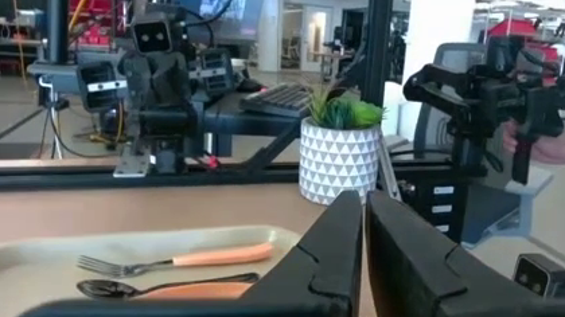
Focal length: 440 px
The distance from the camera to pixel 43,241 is 0.47 m.
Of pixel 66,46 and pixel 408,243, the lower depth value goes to pixel 408,243.
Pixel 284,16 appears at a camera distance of 4.50 m.
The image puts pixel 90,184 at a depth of 0.69 m.
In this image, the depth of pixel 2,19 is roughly 4.69 m.
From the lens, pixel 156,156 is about 0.72 m away.
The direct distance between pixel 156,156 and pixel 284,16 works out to 4.06 m.
